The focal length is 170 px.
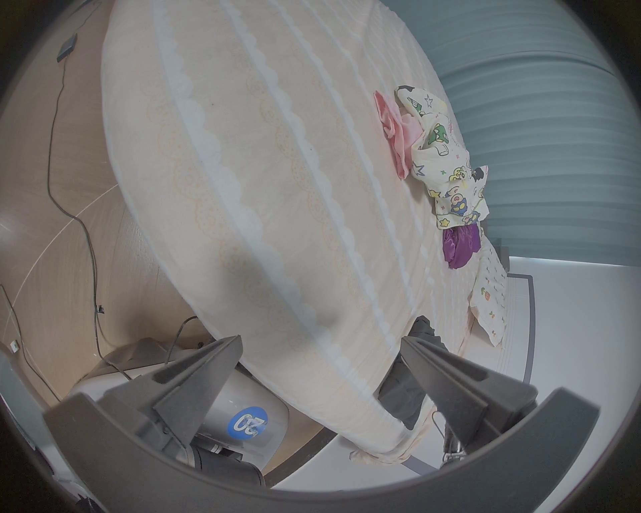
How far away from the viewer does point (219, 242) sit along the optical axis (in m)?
0.102

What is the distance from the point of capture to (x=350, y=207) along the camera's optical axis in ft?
0.555

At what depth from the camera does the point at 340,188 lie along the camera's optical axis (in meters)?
0.160

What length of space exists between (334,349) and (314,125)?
0.221 meters

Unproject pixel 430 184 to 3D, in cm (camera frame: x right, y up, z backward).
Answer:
(15.9, 10.3, -21.0)

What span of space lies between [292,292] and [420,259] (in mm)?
241

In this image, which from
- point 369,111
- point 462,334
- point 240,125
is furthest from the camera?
point 462,334

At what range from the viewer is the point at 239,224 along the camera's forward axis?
108mm

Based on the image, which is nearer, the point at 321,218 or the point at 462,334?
the point at 321,218

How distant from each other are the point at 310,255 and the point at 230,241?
64 millimetres

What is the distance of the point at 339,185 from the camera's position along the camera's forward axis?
0.159 meters

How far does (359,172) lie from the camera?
0.575ft

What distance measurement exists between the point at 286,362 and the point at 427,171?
285mm

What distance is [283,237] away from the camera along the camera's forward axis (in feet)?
0.417

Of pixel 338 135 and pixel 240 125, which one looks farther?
pixel 338 135

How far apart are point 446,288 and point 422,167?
1.158ft

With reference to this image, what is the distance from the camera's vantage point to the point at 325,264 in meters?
0.153

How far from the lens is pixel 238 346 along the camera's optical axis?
0.089m

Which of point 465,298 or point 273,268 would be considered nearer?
point 273,268

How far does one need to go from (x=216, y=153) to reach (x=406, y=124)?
24.1 cm

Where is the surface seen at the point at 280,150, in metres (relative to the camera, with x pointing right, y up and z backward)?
(-0.030, 0.082, -0.121)

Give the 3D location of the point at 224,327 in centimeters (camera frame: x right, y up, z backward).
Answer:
(-7.0, -5.3, -11.3)

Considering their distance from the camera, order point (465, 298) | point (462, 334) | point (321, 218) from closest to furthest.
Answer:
point (321, 218) → point (465, 298) → point (462, 334)
